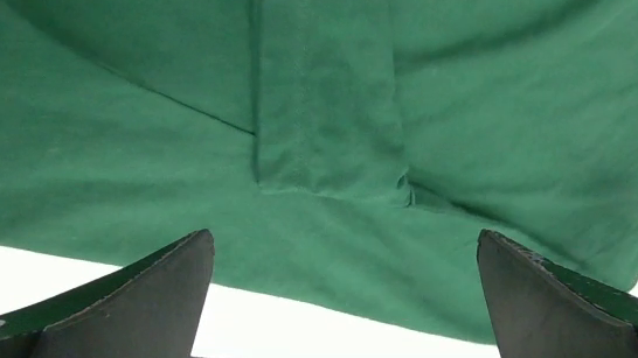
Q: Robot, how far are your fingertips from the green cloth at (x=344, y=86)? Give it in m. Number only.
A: 0.088
